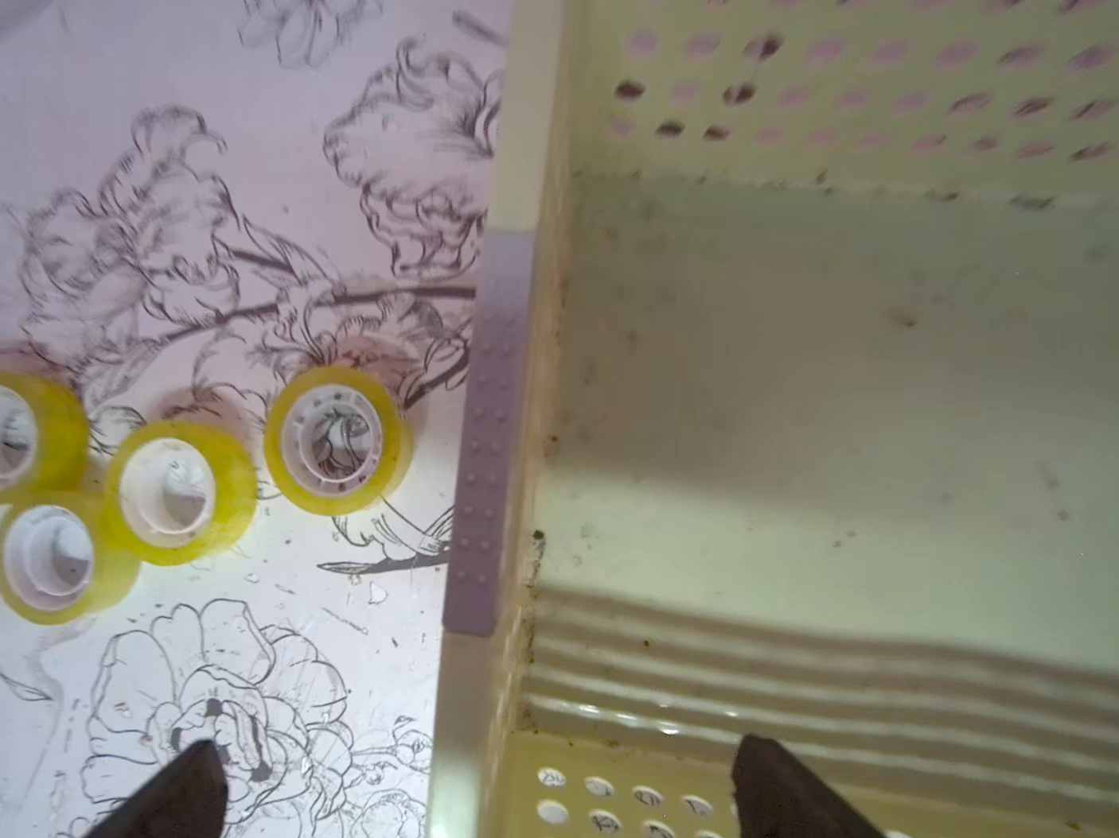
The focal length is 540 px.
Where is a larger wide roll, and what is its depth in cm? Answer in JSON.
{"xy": [340, 435], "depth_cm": 20.4}
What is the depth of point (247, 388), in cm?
20.8
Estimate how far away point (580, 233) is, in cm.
19.3
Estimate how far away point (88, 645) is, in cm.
21.2
